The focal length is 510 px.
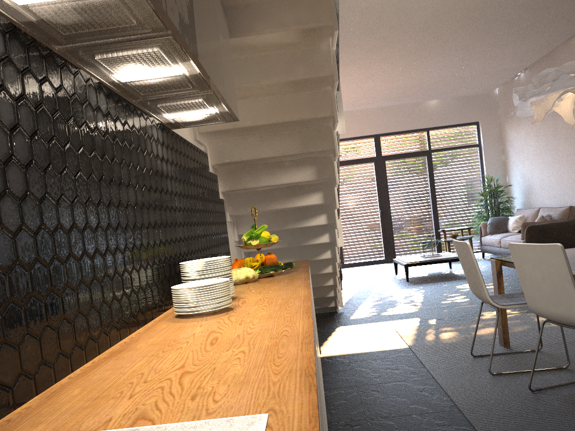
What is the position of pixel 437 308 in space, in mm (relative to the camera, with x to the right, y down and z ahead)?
(1717, 1072, 5839)

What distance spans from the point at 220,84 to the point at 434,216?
1020 centimetres

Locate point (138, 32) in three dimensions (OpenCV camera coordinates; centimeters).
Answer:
(-37, -46, 131)

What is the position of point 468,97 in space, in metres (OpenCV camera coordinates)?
(3.99, -2.60, 11.47)

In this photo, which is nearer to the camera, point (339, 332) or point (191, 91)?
point (191, 91)

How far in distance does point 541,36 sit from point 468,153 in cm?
425

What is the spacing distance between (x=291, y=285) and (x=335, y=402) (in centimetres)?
122

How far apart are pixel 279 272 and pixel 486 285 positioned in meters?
4.99

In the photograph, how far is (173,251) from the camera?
2.32m

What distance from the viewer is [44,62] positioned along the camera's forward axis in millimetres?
1325

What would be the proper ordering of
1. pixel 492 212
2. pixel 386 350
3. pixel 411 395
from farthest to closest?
pixel 492 212 > pixel 386 350 > pixel 411 395

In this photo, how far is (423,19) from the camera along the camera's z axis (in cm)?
632

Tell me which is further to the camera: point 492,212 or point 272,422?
point 492,212

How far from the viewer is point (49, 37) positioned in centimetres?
129

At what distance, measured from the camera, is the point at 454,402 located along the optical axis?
3.00 metres

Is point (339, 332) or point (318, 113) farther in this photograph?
point (339, 332)

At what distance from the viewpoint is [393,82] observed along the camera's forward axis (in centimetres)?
923

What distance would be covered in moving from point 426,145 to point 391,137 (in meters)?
0.79

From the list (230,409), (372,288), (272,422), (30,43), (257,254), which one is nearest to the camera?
(272,422)

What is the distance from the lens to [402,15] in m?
6.13

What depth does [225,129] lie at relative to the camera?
3.25 meters

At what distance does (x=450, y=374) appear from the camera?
3.51 m

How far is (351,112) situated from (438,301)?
20.6 ft
